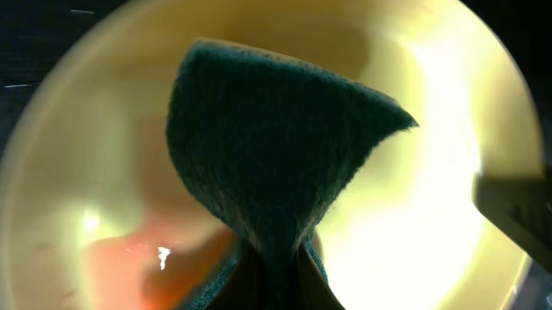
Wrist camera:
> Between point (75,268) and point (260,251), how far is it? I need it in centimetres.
The 3D distance between point (260,251) and point (75,268) comes to 7 cm.
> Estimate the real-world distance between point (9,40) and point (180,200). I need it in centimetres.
The distance of point (9,40) from point (180,200) is about 7 cm.
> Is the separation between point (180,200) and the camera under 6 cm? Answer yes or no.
No
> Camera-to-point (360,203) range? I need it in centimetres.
In this image, the depth of point (360,203) is roughly 12 cm.
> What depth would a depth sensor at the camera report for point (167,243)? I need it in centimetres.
The z-distance from the camera to point (167,243) is 10 cm.
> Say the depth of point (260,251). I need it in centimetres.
The picture puts point (260,251) at a depth of 8 cm.
